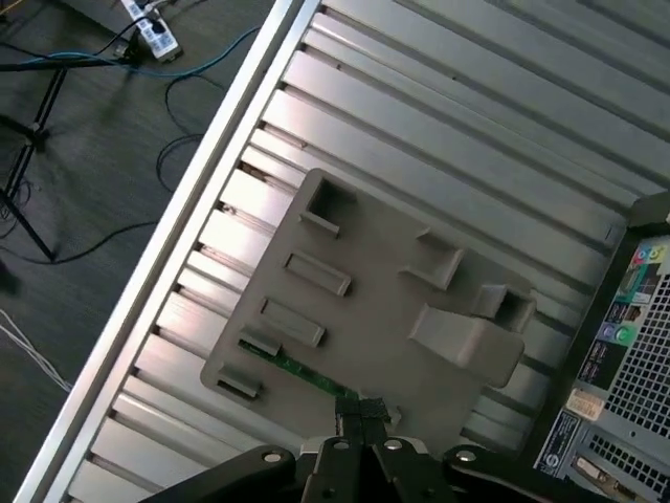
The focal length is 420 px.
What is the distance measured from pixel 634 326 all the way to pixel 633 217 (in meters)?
0.097

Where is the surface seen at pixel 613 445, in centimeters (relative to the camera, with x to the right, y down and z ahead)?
(20.6, 13.8, 30.1)

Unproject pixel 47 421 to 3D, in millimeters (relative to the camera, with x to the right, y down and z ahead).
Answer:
(-808, 464, 1160)

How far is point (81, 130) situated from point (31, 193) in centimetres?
22.9

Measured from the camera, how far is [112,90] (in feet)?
3.915

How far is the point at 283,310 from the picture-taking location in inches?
13.39

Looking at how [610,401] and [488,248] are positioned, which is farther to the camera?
[488,248]

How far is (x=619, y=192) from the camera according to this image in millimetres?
366

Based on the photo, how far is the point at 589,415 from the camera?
308mm

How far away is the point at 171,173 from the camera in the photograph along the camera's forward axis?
119.0cm

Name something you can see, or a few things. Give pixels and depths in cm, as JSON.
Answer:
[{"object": "dark floor", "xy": [73, 137], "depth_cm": 118.7}, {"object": "power strip", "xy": [152, 36], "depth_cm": 118.3}]

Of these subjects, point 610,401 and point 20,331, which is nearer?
point 610,401

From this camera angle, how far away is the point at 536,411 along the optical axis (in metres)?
0.350

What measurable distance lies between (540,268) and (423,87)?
0.191 m

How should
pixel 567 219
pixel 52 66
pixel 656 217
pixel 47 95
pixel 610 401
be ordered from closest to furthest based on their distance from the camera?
pixel 610 401, pixel 656 217, pixel 567 219, pixel 52 66, pixel 47 95

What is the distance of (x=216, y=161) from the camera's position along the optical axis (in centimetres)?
36.7

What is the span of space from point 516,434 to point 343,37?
380 mm

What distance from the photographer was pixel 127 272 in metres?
1.176
